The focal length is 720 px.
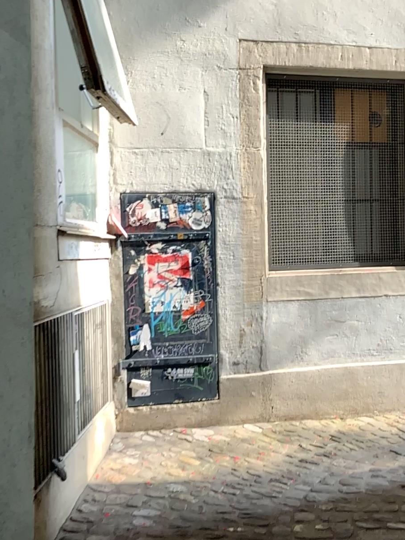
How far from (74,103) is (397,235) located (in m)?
2.41

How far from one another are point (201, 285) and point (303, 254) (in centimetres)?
72

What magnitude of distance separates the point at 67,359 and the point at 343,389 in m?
2.10

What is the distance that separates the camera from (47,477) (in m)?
2.67

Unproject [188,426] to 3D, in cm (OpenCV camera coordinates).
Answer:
(-8, 91, 419)

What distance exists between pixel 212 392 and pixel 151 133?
5.23 feet

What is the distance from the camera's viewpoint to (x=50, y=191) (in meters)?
2.89

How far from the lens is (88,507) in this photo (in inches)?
124

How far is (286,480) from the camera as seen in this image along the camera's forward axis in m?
3.48

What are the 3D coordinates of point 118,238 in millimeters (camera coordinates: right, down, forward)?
(-489, -184, 4142)

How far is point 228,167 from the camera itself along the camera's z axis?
14.3ft

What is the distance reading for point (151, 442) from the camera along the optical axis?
3932 millimetres

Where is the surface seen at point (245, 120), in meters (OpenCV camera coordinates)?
(0.26, -0.91, 4.38)

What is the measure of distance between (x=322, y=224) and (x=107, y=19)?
1837 millimetres

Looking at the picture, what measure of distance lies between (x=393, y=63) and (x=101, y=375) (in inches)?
108

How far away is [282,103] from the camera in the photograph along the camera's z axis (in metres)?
4.54

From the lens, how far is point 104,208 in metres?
4.02

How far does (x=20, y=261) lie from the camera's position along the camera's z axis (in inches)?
96.9
